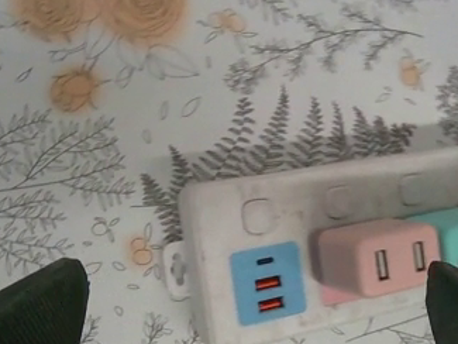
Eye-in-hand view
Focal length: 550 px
Were the blue USB module at (267, 282) and the pink cube plug at (375, 260) swapped, would the camera then see the blue USB module at (267, 282) to the left or right of the pink cube plug at (375, 260)? -> right
Of the two sideways gaps around the pink cube plug at (375, 260), is the gap to the left border the larger one? -> yes
